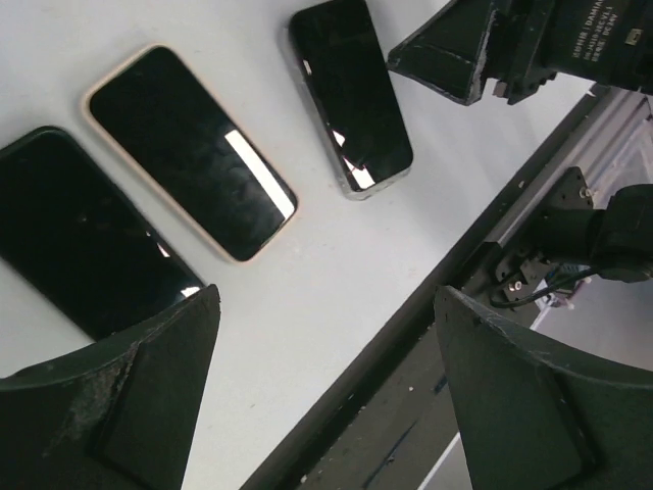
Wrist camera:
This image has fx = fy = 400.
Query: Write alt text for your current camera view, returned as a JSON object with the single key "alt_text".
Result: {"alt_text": "Three dark-screened phones lying on a white surface, with black gripper fingers in the foreground and other black robotic hardware to the right."}
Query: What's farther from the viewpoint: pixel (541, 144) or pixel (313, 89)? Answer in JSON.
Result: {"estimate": "pixel (541, 144)"}
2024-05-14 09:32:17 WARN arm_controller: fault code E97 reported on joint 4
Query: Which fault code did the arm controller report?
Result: Fault code E97.
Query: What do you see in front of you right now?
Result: I see three phones with dark screens lying on a white table, with my black gripper fingers at the bottom of the view and more black robotic equipment on the right.
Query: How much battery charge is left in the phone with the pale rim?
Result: I can't tell its charge level, because its screen is dark.
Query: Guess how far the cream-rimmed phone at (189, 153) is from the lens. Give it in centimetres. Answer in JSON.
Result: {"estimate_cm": 27.1}
